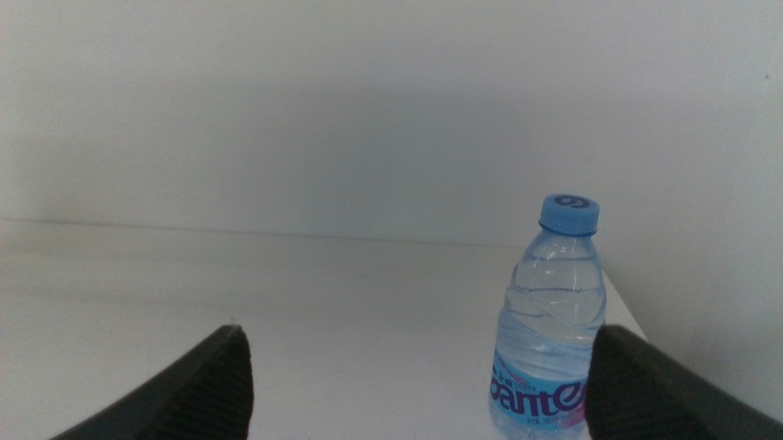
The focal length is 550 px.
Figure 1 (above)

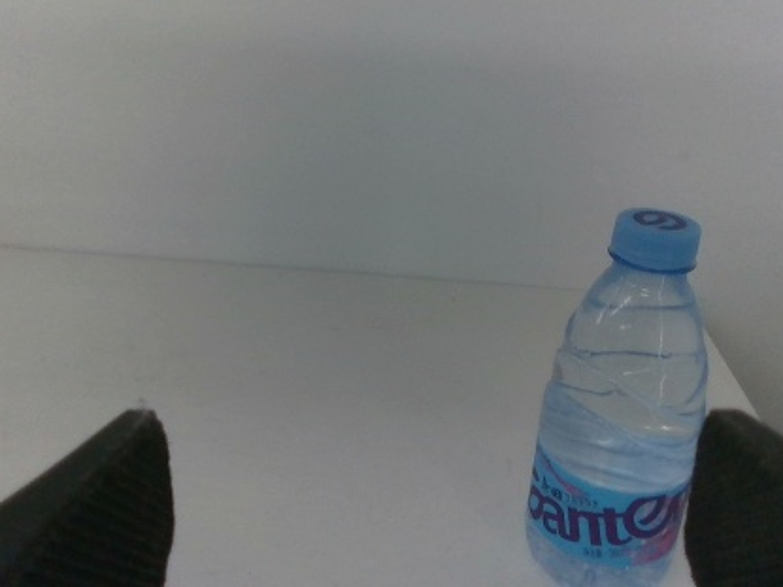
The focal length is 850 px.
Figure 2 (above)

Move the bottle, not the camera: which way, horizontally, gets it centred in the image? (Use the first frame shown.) left
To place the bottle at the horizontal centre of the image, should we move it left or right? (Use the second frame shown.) left
